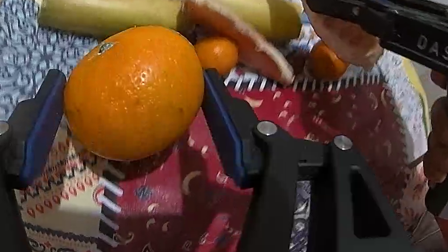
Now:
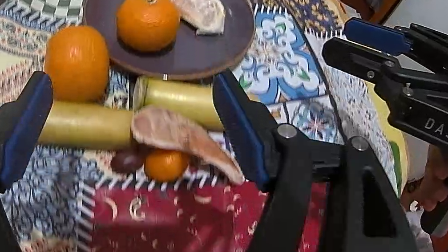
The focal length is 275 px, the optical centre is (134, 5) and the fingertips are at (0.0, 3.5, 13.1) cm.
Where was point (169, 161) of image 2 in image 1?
[219, 52]
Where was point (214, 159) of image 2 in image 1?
[267, 48]
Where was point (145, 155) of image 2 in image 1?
[195, 42]
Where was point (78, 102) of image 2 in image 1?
out of view
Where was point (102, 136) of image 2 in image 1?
[149, 20]
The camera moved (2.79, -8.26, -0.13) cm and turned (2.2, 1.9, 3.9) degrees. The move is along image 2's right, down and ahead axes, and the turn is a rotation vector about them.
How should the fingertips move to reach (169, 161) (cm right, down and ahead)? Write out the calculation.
Same point in image 1: (219, 52)
Lens distortion: too large to triangulate
Estimated depth ≈ 17.7 cm
Right of the camera ≈ 2.6 cm
Down from the camera ≈ 11.5 cm
Offset = (right, down, depth) − fingertips = (2.6, 11.5, 17.7) − (0.0, 3.5, 13.1) = (2.6, 8.0, 4.6) cm
Between the fingers? no
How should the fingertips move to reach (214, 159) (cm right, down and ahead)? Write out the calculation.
Same point in image 1: (267, 48)
Lens distortion: too large to triangulate
Estimated depth ≈ 17.2 cm
Right of the camera ≈ 5.9 cm
Down from the camera ≈ 11.3 cm
Offset = (right, down, depth) − fingertips = (5.9, 11.3, 17.2) − (0.0, 3.5, 13.1) = (5.9, 7.8, 4.1) cm
Between the fingers? no
